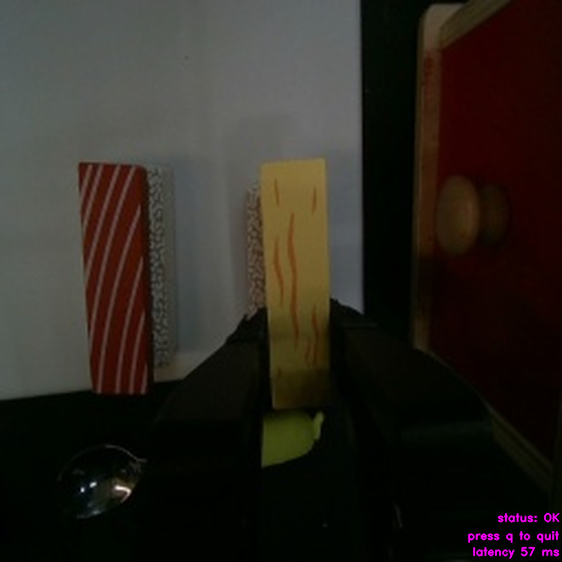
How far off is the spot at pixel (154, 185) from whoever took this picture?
159 millimeters
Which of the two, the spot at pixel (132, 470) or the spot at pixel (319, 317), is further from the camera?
the spot at pixel (132, 470)
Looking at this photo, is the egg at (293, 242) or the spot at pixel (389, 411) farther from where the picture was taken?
the egg at (293, 242)
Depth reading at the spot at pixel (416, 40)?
180 millimeters
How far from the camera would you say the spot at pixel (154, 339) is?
163 millimeters
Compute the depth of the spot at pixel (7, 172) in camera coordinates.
169 millimeters
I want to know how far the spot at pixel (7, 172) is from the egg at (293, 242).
148 millimeters
